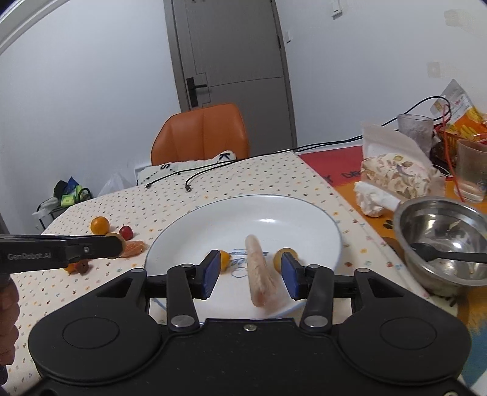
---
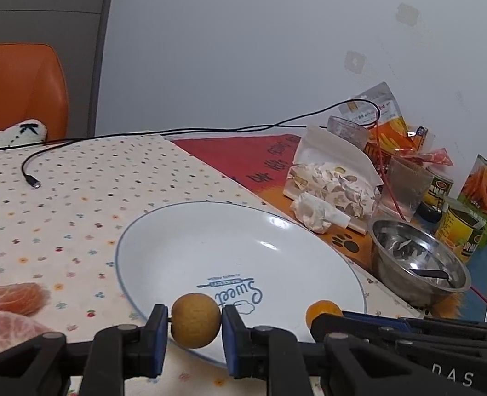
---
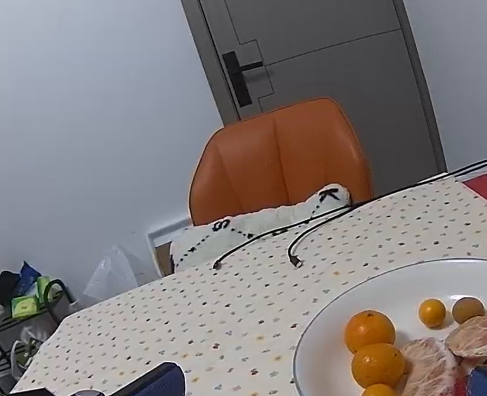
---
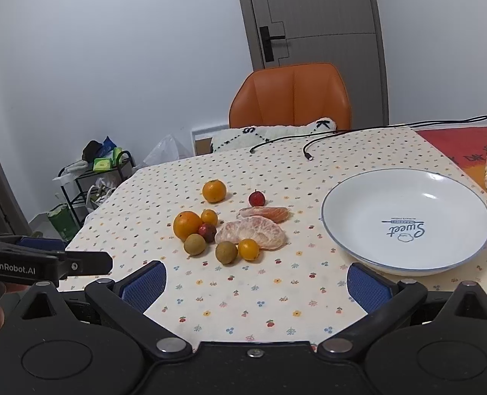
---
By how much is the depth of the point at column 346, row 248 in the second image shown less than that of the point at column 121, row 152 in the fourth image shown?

146 centimeters

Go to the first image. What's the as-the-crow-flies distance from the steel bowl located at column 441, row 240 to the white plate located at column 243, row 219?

26 centimeters

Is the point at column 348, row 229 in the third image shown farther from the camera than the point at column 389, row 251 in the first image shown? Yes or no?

yes

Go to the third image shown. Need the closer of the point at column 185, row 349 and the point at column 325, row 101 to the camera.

the point at column 185, row 349

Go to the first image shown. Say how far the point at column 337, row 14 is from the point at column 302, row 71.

62 centimeters

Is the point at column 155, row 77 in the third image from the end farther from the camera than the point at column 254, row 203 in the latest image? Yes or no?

yes

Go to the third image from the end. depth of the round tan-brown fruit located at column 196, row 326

14 centimeters

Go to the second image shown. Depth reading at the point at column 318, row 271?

32 centimeters

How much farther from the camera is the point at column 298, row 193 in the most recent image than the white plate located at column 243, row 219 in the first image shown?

13 centimeters

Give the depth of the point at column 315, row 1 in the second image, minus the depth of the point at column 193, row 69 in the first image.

-63 centimeters

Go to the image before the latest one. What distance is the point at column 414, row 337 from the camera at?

34 centimeters

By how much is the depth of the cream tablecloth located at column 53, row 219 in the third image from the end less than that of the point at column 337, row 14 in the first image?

45 centimeters

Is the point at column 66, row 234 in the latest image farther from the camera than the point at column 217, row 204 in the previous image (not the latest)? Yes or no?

yes

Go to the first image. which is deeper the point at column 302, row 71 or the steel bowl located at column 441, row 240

the point at column 302, row 71

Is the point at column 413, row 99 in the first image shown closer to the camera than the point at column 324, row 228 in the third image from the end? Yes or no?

no

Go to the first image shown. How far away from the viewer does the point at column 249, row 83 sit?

162 centimeters

